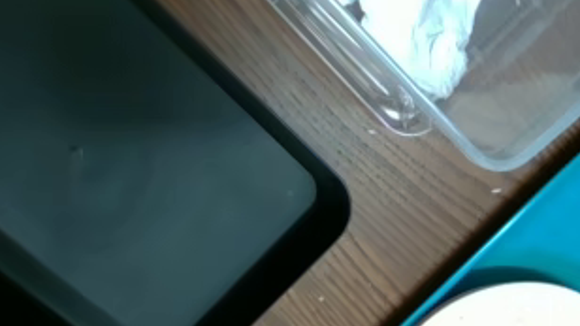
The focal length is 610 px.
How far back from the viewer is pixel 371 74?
365mm

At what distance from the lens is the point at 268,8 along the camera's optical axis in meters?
0.35

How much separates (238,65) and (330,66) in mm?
54

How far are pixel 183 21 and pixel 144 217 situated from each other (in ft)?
0.38

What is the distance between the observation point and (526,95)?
0.39 metres

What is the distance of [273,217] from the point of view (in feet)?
1.22

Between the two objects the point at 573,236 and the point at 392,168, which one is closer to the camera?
the point at 392,168

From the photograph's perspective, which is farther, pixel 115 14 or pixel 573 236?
pixel 573 236

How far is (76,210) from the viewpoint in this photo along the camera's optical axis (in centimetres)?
35.0

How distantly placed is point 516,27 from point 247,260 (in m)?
0.21

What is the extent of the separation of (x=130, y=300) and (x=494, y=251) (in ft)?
0.77

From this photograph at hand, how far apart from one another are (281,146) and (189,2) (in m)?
0.10

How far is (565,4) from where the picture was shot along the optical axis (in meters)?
0.38

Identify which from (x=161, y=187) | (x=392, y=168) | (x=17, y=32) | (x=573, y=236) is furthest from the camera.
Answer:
(x=573, y=236)

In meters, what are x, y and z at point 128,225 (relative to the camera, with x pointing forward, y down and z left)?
(0.357, 0.037, 0.095)

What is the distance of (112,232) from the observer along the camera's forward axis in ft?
1.17

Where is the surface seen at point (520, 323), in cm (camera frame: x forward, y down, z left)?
(40.5, 10.6, -15.2)

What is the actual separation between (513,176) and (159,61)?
0.23 m

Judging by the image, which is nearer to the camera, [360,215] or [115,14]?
[115,14]

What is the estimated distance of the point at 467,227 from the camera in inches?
15.65

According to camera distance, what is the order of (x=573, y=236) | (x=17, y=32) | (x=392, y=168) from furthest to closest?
1. (x=573, y=236)
2. (x=392, y=168)
3. (x=17, y=32)

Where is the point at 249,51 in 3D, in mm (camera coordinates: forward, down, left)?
(350, -63, 24)

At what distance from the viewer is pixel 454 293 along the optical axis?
40.2cm
